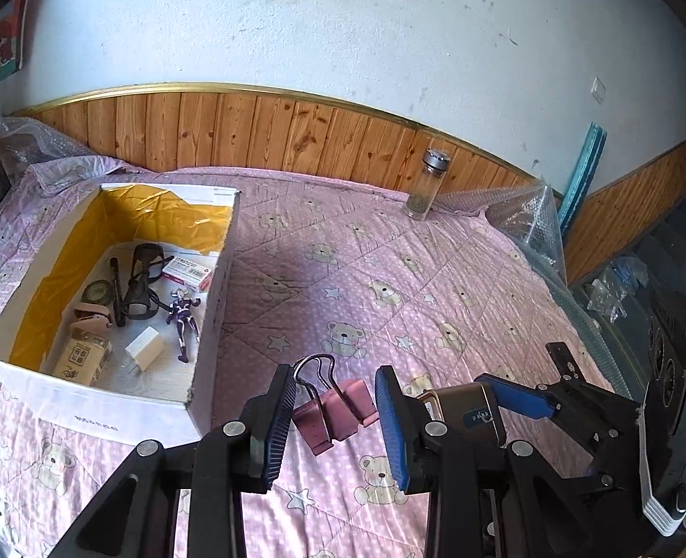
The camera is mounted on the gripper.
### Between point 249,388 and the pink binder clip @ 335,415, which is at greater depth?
Point 249,388 is further away.

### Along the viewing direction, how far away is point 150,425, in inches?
That's 6.6 in.

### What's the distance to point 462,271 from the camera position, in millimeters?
Looks like 621 mm.

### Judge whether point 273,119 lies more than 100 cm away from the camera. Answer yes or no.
No

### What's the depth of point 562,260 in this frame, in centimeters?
85.4 cm or so.

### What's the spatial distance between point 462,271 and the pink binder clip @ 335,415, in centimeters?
About 57.8 cm, straight-line.

